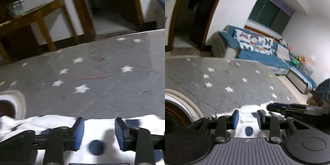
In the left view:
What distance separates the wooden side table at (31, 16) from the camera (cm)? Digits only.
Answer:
140.6
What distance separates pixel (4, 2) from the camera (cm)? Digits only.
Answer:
233.7
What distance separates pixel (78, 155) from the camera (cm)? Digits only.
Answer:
15.3
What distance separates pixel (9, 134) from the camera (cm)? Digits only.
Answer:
18.9
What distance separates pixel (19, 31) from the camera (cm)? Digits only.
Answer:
243.0
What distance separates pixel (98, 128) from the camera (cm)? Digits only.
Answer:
17.7
